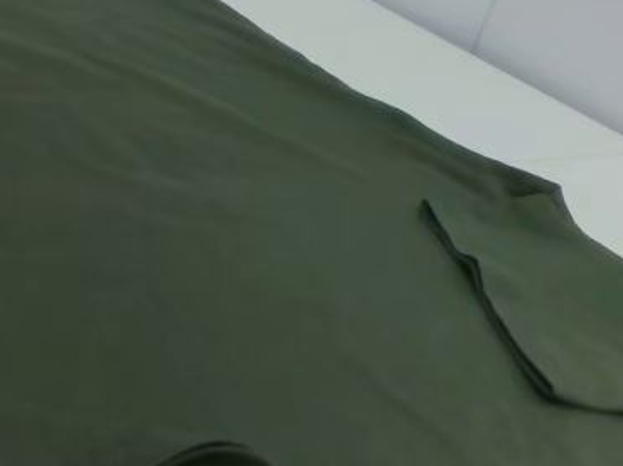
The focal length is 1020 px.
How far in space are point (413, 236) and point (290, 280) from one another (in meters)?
0.112

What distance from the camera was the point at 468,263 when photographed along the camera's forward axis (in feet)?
1.715

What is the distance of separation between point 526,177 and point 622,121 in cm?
31.4

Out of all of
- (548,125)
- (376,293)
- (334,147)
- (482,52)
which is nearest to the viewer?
(376,293)

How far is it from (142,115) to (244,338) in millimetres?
214

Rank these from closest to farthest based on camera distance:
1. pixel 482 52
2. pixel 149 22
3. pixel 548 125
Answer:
pixel 149 22 < pixel 548 125 < pixel 482 52

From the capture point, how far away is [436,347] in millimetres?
434

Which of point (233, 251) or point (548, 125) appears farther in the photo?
point (548, 125)

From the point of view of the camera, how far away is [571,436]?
40.8cm

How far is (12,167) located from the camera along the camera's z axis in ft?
1.478

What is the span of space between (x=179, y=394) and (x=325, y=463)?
0.054 metres

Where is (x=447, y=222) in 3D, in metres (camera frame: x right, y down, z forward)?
(0.072, -0.005, 0.558)

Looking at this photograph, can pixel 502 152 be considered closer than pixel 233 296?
No

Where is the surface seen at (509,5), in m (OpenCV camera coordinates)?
(0.183, -0.211, 0.988)

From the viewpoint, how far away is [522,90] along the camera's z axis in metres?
0.945

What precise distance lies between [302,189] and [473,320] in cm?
12.5

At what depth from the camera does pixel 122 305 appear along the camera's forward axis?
1.244 ft

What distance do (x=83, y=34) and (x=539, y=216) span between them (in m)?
0.303

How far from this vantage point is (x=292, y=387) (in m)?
0.368

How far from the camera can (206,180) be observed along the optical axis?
51.0 centimetres

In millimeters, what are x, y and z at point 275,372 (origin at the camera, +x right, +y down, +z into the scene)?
(-13, 51, 373)

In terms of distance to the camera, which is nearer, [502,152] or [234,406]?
[234,406]

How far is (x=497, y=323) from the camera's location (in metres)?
0.475
